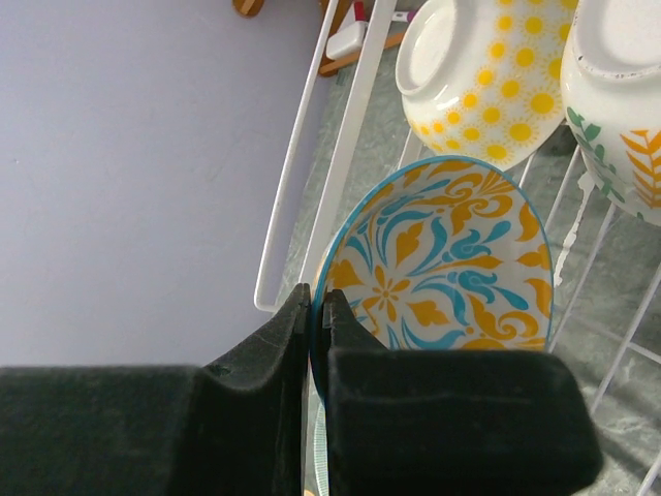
1. If I'm looking through this camera, how far away is the spot at x=353, y=237?
169 mm
2. In terms of distance to the camera, which is greater: the spot at x=505, y=318 or the spot at x=615, y=25?
the spot at x=505, y=318
3. How far do you reckon the spot at x=615, y=25 is from the spot at x=623, y=307?
135 mm
